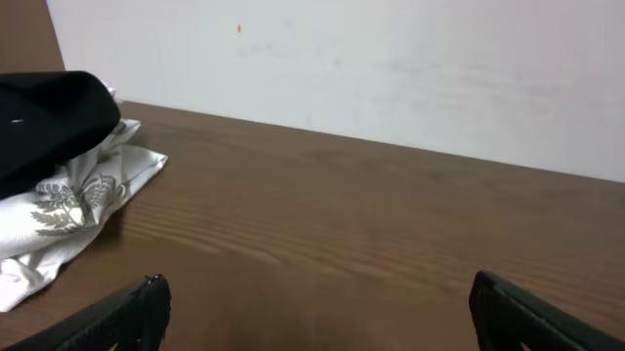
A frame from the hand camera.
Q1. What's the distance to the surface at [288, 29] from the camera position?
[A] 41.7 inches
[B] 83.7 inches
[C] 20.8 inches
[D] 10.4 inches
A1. [C]

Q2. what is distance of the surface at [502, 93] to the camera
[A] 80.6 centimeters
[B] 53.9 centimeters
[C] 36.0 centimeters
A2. [B]

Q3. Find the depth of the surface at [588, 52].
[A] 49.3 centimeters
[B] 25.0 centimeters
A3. [A]

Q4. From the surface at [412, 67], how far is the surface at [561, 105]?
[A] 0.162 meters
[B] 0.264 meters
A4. [B]

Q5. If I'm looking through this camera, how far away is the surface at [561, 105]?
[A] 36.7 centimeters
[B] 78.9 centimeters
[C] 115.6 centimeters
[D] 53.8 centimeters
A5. [D]

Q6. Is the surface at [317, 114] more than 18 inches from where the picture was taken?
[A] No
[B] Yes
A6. [B]

